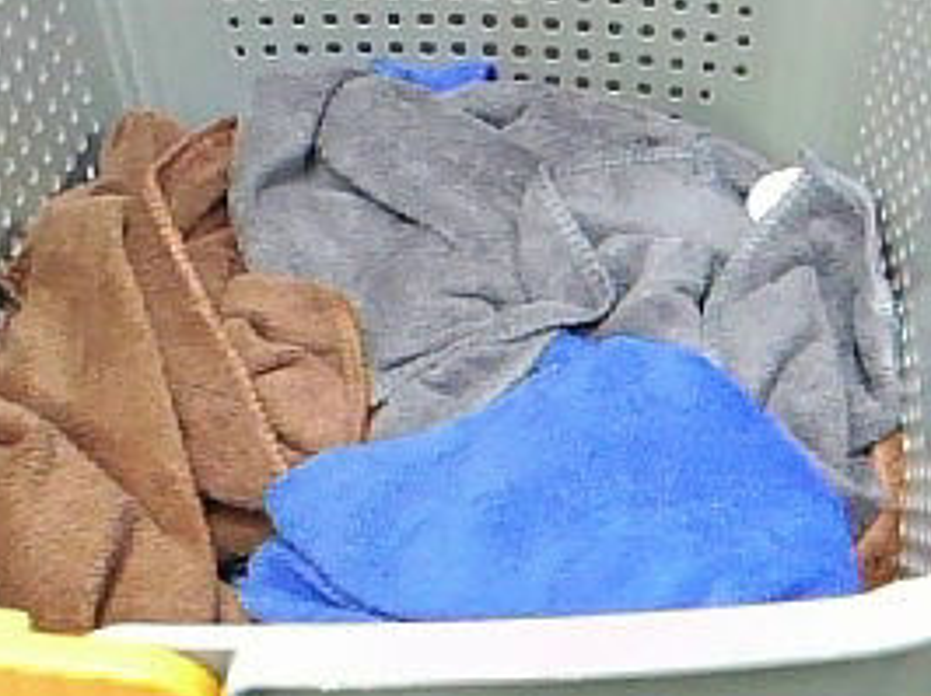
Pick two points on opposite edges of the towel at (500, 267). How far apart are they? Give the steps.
True size ≈ 18.5 cm
Endpoints: (234, 219), (895, 339)
Size in pixels = √((895 - 234)² + (339 - 219)²) = 672 px
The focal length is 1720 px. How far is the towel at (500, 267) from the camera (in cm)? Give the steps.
Depth = focal length × true size / size in pixels = 1720 × 18.5 / 672 = 47.4 cm
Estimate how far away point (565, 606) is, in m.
0.399
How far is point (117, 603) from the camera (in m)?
0.399
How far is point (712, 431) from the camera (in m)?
0.434
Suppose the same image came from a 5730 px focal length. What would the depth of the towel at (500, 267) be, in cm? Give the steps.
Depth = focal length × true size / size in pixels = 5730 × 18.5 / 672 = 157.7 cm
